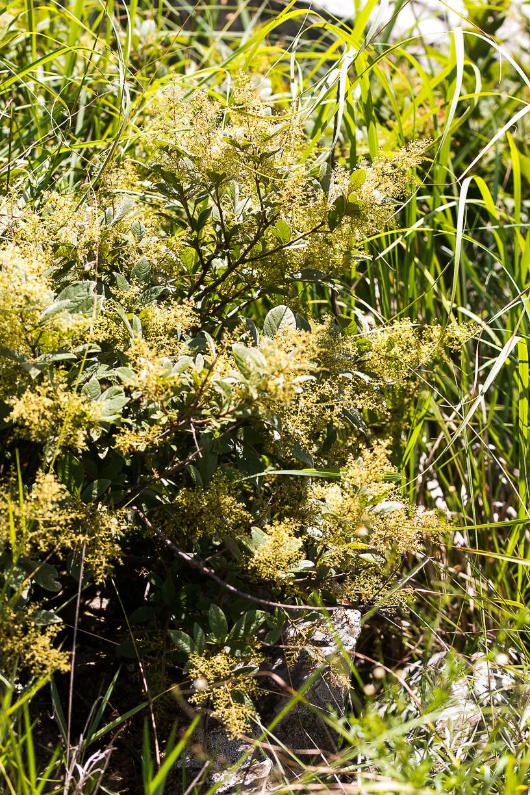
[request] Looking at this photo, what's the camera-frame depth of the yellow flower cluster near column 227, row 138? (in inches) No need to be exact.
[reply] approx. 44 inches
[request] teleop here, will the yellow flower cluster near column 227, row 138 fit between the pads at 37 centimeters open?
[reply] yes
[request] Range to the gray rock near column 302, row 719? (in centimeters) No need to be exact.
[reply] approx. 122 centimeters
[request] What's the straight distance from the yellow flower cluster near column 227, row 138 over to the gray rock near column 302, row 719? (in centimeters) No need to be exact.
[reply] approx. 71 centimeters
